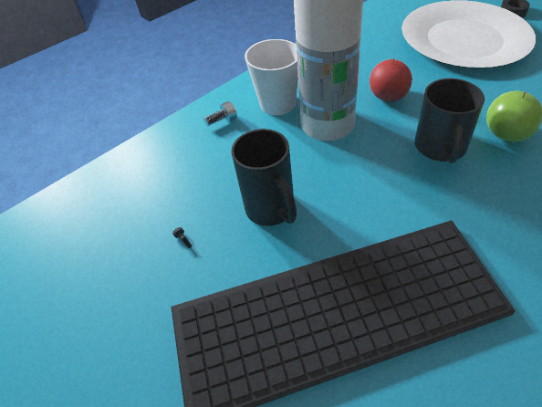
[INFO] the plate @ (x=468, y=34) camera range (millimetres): 800
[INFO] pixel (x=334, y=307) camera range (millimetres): 468
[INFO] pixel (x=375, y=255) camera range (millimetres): 501
